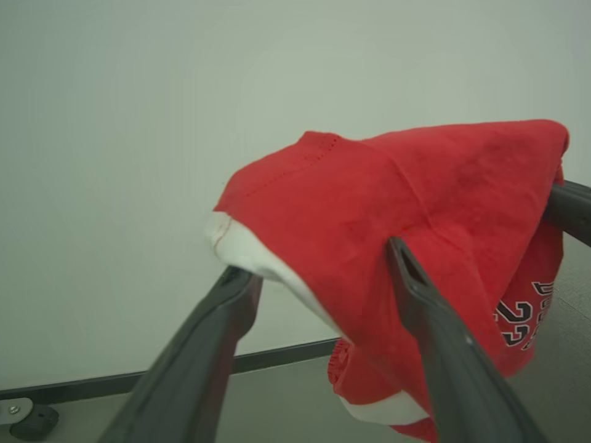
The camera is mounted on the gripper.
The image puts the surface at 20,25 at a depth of 33.2 centimetres.
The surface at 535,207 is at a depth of 13.0 centimetres.
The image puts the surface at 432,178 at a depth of 11.8 centimetres.
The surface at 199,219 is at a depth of 47.5 centimetres.
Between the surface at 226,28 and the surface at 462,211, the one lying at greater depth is the surface at 226,28.
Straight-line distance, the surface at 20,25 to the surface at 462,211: 46.9 centimetres.
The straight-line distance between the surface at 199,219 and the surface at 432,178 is 41.1 centimetres.
